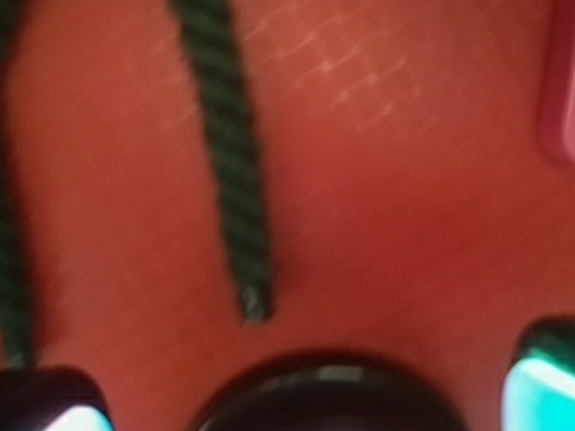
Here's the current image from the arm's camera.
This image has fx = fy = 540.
**Question:** Are the camera and point (224, 142) separated by more than 2 inches?
**Answer:** yep

**Question:** I want to know how far point (423, 417) is from the camera. Roughly is fine. Reply in plain English.
**Answer:** 5 inches from the camera.

**Question:** Checking: how far is point (387, 88) from my camera right now? Roughly is fine. Reply in plain English.
**Answer:** It's roughly 5 inches from the lens.

**Question:** What's the spatial distance between point (526, 95) and point (106, 284)? Roughly is fine. Reply in plain English.
**Answer:** About 5 inches.

**Question:** Would you say point (20, 247) sits under 3 inches away from the camera?
**Answer:** nope

**Question:** From this vantage point, how far off is point (139, 420)? Roughly is fine. Reply in plain English.
**Answer:** 6 inches from the camera.

**Question:** Where along the depth axis is point (526, 95), counting from the camera? Roughly is fine. Reply in plain English.
**Answer:** Its depth is about 5 inches.

**Question:** From this vantage point, how far off is point (106, 284)? Roughly is fine. Reply in plain English.
**Answer:** About 6 inches from the camera.

